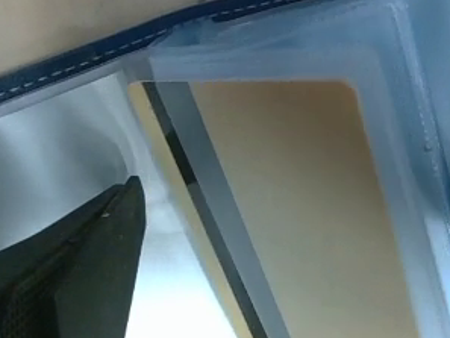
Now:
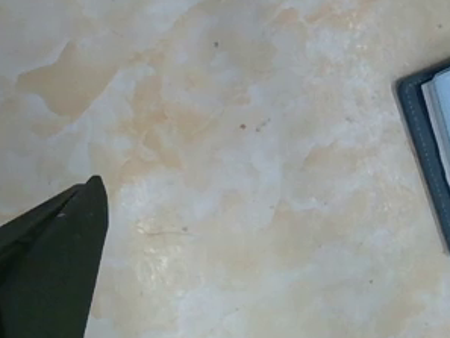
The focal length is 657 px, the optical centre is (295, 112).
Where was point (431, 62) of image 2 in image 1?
[18, 61]
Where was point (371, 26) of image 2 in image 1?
out of view
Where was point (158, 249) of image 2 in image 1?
out of view
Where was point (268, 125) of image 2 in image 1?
out of view
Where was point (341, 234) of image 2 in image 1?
out of view
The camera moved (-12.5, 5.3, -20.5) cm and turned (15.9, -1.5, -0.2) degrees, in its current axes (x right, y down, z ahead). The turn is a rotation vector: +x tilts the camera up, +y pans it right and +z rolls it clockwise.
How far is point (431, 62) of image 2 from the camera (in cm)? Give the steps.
In image 1: (18, 61)
Lens distortion: small
With the camera's turn undone = (18, 61) rotated by (-15.9, 1.5, 0.2) degrees = (33, 244)
Parallax in x = 33 - 431 = -398 px
Pixels from centre = 33 - 295 = -262 px
Depth = (focal length * move right - pixels from centre * move ahead) / parallax = (657 * (-12.5) - (-262) * (-20.5)) / (-398) = (-8212.5 - 5371) / (-398) = -13583.5 / (-398) = 34.1 cm
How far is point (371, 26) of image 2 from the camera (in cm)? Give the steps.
In image 1: out of view, so can't triangulate
Depth ~ 33.1 cm
